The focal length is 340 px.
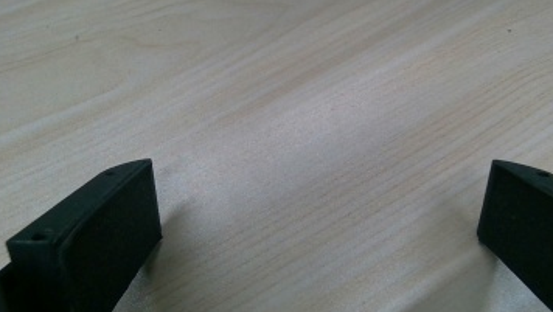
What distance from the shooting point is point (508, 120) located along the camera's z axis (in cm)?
12.2

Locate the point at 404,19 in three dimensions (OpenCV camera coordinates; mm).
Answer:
(56, -60, 145)

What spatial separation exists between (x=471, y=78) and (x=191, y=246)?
12.2cm

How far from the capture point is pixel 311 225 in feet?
0.352

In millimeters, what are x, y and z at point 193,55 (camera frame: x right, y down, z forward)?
(-34, -42, 140)

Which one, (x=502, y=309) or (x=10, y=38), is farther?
(x=10, y=38)

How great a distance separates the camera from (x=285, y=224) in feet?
0.354

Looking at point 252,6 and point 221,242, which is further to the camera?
point 252,6

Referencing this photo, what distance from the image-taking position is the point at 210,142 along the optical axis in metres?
0.122

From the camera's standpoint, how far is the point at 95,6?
6.07 inches

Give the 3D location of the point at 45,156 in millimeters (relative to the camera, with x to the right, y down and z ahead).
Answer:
(-81, 0, 121)

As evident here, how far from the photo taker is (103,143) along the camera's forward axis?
12.3cm

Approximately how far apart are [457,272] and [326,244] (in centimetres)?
4.0

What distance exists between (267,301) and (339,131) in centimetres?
6.2

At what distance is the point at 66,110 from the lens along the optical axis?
130mm

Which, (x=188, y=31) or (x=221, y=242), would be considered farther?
(x=188, y=31)

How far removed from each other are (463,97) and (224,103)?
9.2 centimetres

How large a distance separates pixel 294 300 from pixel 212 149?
5.7 centimetres

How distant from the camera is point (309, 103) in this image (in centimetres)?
12.8

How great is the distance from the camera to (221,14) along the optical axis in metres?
0.150

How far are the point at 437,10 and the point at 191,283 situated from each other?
0.149 metres
